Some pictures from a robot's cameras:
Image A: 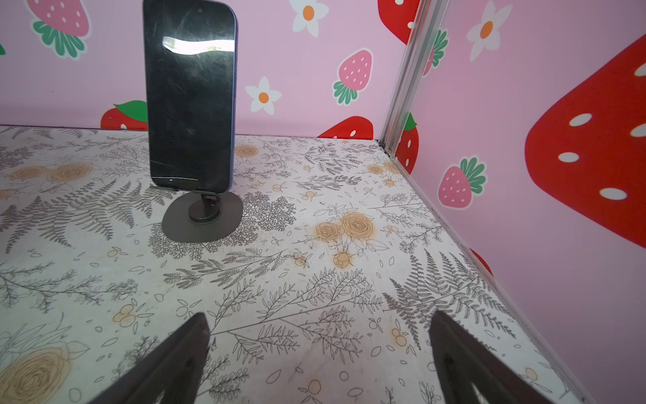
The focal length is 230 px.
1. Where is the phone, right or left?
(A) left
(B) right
A
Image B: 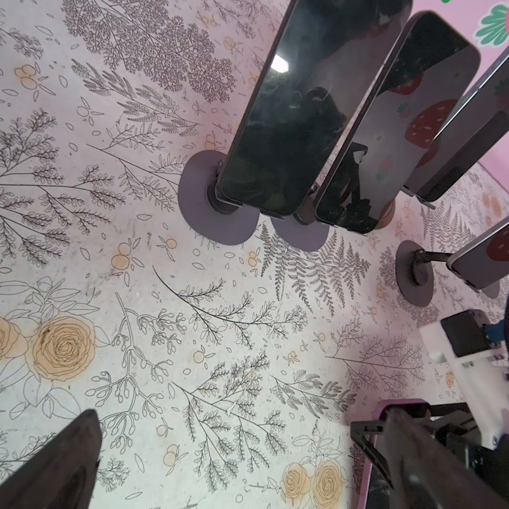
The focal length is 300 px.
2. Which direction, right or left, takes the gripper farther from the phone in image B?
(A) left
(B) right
A
